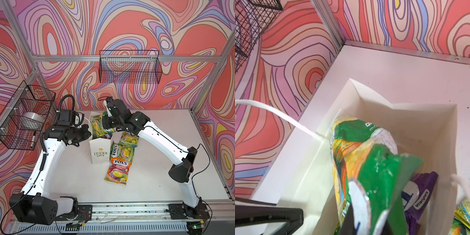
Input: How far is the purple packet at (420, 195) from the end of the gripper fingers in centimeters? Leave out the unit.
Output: 10.5
